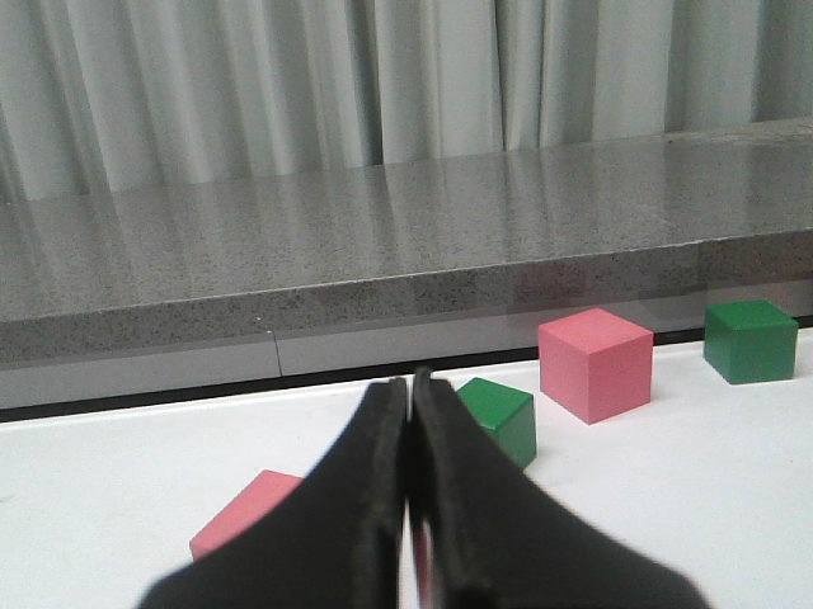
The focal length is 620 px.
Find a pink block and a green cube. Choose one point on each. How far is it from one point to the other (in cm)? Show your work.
Pink block: pixel (593, 352), depth ≈ 44.8 cm
Green cube: pixel (750, 345), depth ≈ 48.1 cm
Difference in the image plane ≈ 12.9 cm
Depth difference = 48.1 - 44.8 = 3.3 cm
Straight-line distance = √(difference in the image plane² + depth difference²) = √(12.9² + 3.3²) = 13.3 cm
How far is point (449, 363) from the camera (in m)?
0.571
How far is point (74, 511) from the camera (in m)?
0.435
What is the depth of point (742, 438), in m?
0.432
